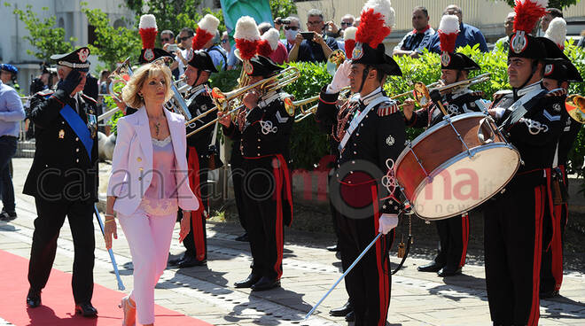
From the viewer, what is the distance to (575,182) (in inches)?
377

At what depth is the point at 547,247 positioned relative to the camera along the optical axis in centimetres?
548

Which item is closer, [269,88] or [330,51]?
[269,88]

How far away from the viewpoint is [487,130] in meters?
4.89

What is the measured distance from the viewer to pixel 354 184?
18.2 ft

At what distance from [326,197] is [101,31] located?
1705cm

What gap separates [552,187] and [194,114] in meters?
3.90

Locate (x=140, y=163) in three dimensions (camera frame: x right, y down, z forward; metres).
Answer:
(-1.02, 0.00, 5.48)

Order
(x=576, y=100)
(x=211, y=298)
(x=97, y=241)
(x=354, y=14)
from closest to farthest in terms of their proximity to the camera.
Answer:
(x=576, y=100) < (x=211, y=298) < (x=97, y=241) < (x=354, y=14)

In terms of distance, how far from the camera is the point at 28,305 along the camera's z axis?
6707mm

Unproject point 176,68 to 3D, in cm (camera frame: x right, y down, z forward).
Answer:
(-161, -132, 1144)

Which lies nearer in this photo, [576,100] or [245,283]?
[576,100]

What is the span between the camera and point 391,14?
5.70 meters

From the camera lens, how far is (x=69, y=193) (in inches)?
259

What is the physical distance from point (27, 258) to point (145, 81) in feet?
13.4

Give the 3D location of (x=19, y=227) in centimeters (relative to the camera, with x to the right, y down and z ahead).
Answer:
(-367, 86, 1100)

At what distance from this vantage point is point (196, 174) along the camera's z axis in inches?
335

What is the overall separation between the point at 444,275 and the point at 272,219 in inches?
67.8

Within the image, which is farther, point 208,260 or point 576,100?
point 208,260

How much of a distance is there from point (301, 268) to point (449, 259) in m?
1.46

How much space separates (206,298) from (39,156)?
182 centimetres

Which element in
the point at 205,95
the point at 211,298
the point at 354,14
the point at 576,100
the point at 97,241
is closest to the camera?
the point at 576,100

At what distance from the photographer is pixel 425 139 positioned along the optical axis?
4.92 meters
